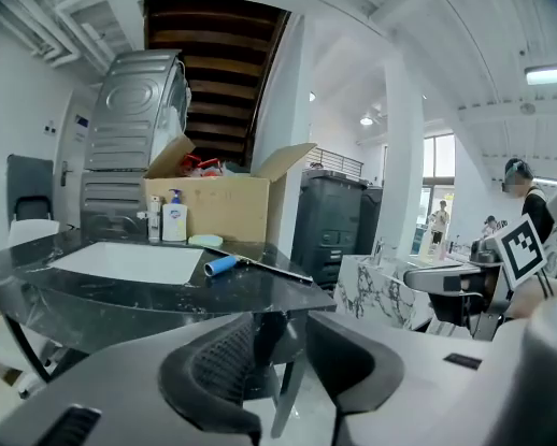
How far is it from the point at x=248, y=245 over to the point at x=146, y=282 (centimetres)? Tell me briefly.
Approximately 43.5 cm.
Give me the range from the camera to the point at x=280, y=156. In centimetres, please. Tell me briefly.
Somewhere near 93.4 cm.
The point at x=309, y=228 closer than 200 cm to the lens? (yes/no)
yes
the depth at the point at x=409, y=116 (centimetres)? Tell me briefly.
Around 97.8 cm.
What's the z-distance of the point at x=248, y=245 from the camera (centimetres)? Tell me briefly.
I'd say 67.4 cm.
How far is the point at x=309, y=228 located from the point at x=280, y=156 (centimetres)? Tell me briefly.
About 57.3 cm apart.
Could you tell me how far apart the point at x=409, y=116 and the point at x=290, y=313 really are (centimetres)? Tell me briefly.
The distance is about 162.0 cm.
